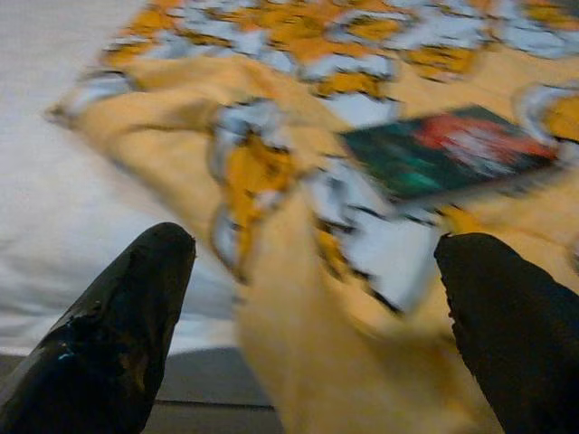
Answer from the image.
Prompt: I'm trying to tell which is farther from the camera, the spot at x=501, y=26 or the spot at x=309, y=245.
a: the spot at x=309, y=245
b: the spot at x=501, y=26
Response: b

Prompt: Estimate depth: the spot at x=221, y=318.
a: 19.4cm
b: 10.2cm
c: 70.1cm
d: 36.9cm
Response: d

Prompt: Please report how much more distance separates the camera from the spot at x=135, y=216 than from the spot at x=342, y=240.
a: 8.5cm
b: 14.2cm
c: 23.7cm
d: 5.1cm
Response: a

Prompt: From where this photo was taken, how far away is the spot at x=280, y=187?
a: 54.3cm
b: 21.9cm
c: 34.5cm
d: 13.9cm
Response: c

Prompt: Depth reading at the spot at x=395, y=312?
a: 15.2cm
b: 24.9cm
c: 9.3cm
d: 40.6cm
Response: b

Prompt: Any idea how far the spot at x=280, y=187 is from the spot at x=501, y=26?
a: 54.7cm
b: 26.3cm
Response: a

